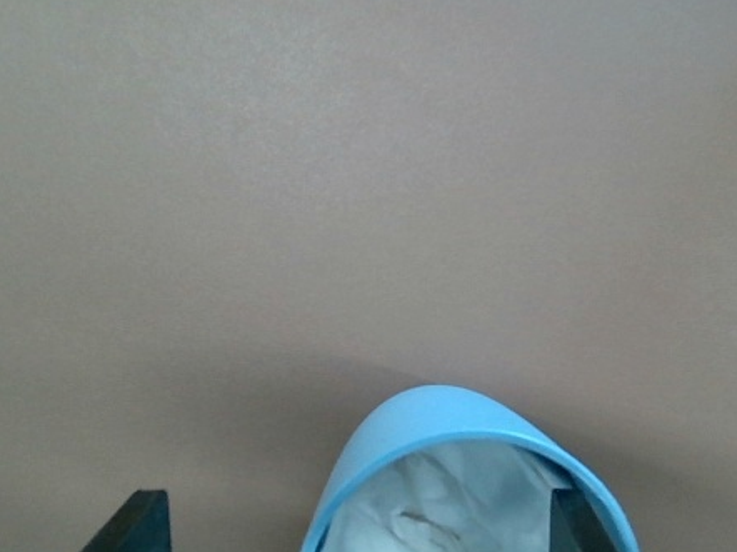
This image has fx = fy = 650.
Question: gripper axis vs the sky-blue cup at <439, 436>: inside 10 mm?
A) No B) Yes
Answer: A

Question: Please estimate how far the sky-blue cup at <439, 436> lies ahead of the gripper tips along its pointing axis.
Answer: 0.6 cm

